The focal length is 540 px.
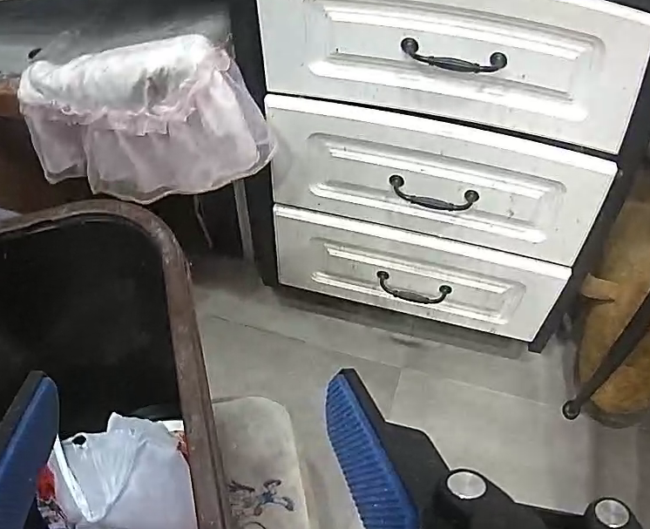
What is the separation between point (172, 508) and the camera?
388 mm

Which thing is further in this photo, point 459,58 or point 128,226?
point 459,58

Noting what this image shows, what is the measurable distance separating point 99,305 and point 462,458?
1.987 feet

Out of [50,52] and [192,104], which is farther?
[50,52]

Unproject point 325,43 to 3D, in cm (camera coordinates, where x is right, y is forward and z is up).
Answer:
(0.9, 55.0, 23.8)

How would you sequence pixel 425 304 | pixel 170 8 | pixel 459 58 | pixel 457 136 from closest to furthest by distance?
pixel 459 58 < pixel 457 136 < pixel 170 8 < pixel 425 304

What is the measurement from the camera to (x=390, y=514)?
8.2cm

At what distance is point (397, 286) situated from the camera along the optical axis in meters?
0.798

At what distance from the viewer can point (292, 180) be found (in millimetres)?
705

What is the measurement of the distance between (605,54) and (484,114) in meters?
0.159

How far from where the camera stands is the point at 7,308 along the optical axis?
0.347 m

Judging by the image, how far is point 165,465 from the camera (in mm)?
395

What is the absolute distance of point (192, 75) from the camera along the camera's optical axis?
587 mm

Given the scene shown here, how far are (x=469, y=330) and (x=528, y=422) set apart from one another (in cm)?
19.3

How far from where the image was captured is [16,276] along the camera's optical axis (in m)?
0.336

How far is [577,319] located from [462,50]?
1.775 feet

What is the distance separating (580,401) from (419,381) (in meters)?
0.273

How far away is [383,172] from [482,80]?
0.176 metres

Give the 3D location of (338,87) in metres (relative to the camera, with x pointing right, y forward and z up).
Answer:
(0.021, 0.588, 0.199)

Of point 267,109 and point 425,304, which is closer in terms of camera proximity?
point 267,109

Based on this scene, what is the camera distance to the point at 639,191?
2.499 feet

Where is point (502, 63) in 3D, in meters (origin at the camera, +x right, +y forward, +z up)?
(0.192, 0.505, 0.199)

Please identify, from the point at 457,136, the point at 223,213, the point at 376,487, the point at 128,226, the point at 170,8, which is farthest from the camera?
the point at 223,213
